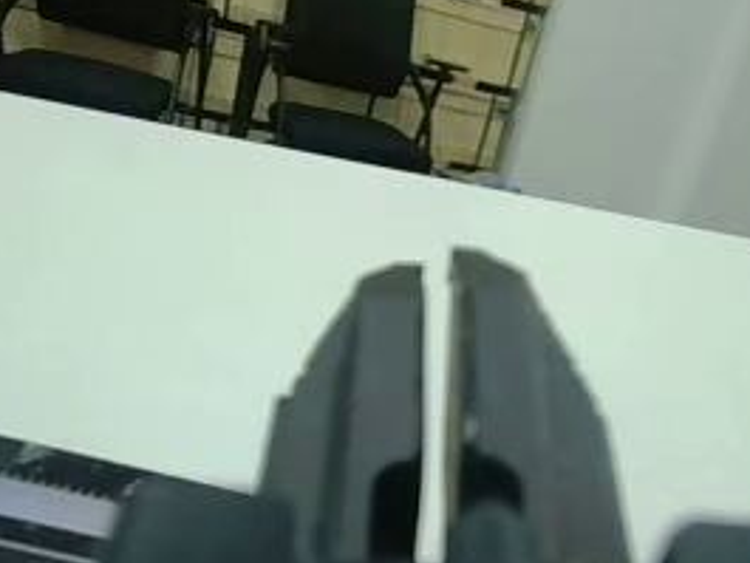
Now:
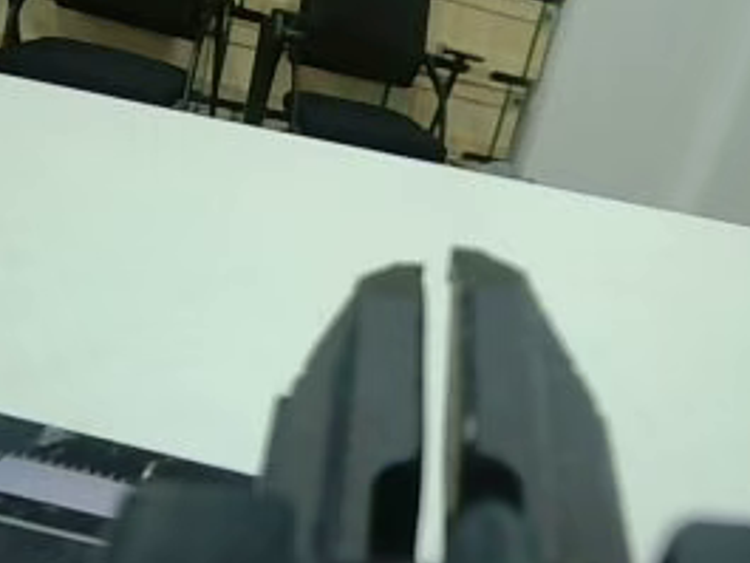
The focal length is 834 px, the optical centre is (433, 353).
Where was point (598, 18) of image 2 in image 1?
[581, 29]
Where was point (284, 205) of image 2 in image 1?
[268, 217]
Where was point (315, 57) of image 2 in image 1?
[300, 69]
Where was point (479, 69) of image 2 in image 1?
[464, 79]
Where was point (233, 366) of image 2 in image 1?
[217, 380]
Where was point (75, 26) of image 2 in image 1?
[58, 38]
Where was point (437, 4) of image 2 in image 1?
[421, 15]
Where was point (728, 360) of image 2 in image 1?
[712, 368]
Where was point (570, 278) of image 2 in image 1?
[554, 288]
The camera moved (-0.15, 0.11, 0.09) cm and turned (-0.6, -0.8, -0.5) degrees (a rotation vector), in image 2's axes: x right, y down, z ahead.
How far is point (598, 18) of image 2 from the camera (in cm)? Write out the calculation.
Same point in image 1: (581, 29)
Lens distortion: small
Corrected for the turn = (581, 29) rotated by (0.6, 0.8, 0.5) degrees = (597, 19)
Shift in x = 597 - 598 = -1 px, too small to triangulate
Estimated depth: about 276.3 cm
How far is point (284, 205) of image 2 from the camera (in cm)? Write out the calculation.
Same point in image 1: (268, 217)
Lens distortion: small
Corrected for the turn = (268, 217) rotated by (0.6, 0.8, 0.5) degrees = (281, 207)
Shift in x = 281 - 284 = -3 px, too small to triangulate
Estimated depth: about 49.7 cm
